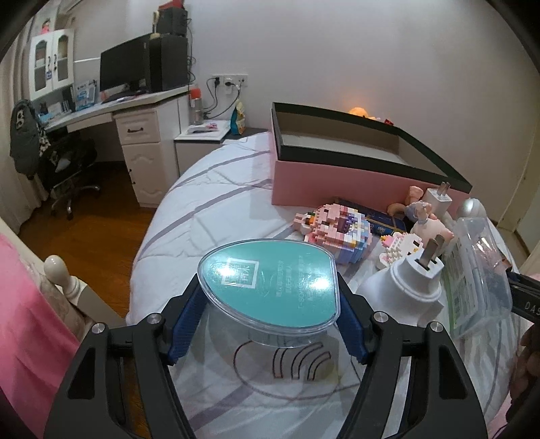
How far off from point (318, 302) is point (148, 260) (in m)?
0.125

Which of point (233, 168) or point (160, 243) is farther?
point (233, 168)

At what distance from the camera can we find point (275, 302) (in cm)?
8.5

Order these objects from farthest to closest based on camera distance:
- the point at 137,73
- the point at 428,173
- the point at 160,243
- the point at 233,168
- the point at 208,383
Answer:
the point at 137,73
the point at 233,168
the point at 428,173
the point at 160,243
the point at 208,383

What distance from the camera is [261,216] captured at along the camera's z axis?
180mm

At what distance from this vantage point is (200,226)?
16.4 centimetres

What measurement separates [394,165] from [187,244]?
7.82 inches

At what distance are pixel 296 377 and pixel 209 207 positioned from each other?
0.492 feet

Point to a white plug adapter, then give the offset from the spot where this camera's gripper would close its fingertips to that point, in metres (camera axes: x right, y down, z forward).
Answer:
(405,280), offset (0.074, -0.004, -0.042)

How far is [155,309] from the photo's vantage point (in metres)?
0.109

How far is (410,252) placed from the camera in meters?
0.129

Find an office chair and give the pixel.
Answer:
(64,162)

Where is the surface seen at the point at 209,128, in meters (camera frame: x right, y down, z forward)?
(-0.335, -0.567, 1.130)

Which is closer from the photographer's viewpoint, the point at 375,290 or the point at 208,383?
the point at 208,383

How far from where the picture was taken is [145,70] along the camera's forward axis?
0.825 m

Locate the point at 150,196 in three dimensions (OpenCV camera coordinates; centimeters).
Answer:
(-74.3, -17.2, 120.4)

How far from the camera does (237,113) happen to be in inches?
45.20

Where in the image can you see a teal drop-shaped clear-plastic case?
(270, 284)

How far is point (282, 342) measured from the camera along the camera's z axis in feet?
0.317

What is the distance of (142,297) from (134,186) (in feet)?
4.339
